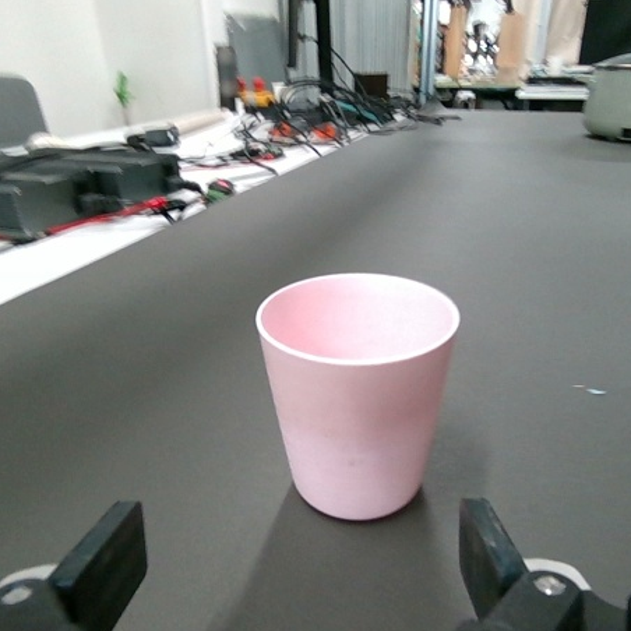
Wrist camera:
Going 4 inches along the direction the fingers point: short of the cup seen at x=355, y=344 still? True or false?
false

Tell me how to nudge the arm so it's aiming right at the cup seen at x=355, y=344. Report lengths in inches.
right: 0.7 inches, then up: 2.0 inches

